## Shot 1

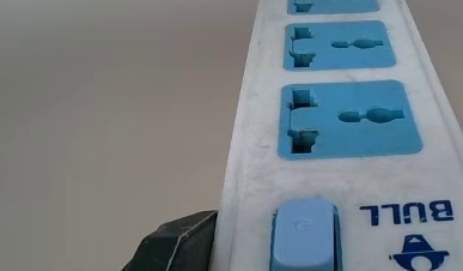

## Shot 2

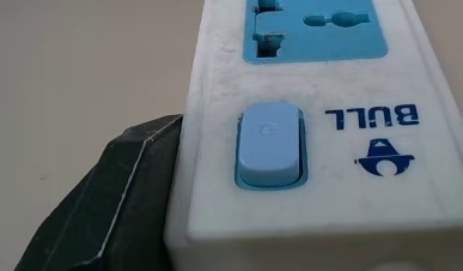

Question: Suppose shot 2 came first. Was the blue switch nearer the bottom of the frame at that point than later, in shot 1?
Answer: No

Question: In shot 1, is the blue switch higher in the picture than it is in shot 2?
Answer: No

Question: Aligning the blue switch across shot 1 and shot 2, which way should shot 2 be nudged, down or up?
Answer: Down

